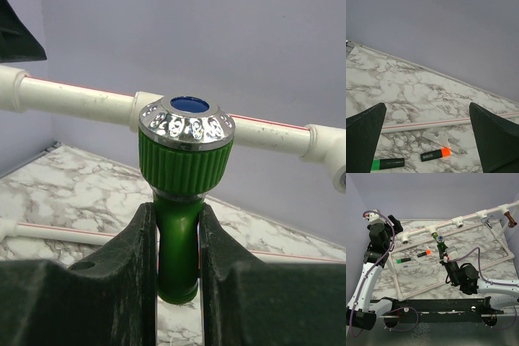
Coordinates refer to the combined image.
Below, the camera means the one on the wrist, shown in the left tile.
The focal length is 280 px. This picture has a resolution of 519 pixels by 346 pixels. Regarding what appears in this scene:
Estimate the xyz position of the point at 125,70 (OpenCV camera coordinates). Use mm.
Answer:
(-121, -260, 725)

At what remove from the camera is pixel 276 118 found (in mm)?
630

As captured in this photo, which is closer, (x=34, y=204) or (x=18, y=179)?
(x=34, y=204)

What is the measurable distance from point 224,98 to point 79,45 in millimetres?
402

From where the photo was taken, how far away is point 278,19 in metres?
0.537

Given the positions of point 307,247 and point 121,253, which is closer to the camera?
point 121,253

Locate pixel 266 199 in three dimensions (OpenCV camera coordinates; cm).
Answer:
(24.9, 7.2, 73.8)

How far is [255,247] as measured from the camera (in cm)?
65.6

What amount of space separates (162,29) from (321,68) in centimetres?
35.2

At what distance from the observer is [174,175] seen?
10.7 centimetres

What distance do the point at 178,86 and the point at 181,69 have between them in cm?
4.2

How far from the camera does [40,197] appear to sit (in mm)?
681

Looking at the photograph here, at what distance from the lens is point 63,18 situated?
724 millimetres

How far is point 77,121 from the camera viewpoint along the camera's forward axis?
0.865 meters

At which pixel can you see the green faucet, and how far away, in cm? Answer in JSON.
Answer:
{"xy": [185, 155], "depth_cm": 10.1}

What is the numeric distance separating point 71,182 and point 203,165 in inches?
27.42

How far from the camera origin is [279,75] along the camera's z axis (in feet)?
1.923

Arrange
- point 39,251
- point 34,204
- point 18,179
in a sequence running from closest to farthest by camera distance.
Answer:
point 39,251 → point 34,204 → point 18,179
